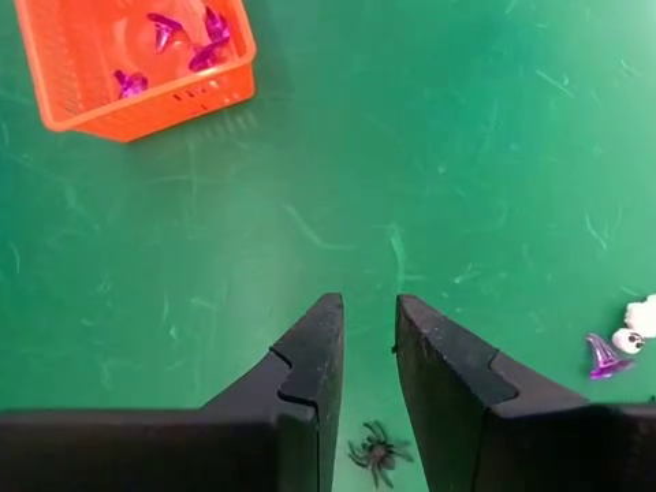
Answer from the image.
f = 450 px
[request] In this photo, with respect to the orange tray @ column 88, row 36, does the black spider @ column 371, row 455 appear left or right? Format: JSON
[reply] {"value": "right"}
[request] After a forward step of 30 cm, would the gripper's fingertips sit beyond the orange tray @ column 88, row 36? Format: JSON
[reply] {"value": true}
[request] If the gripper were moved 10 cm forward, would its fingertips pass beyond the black spider? Format: JSON
[reply] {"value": true}
[request] Which direction on screen, down or up, brings the black spider to the orange tray @ column 88, row 36? Format: JSON
[reply] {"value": "up"}
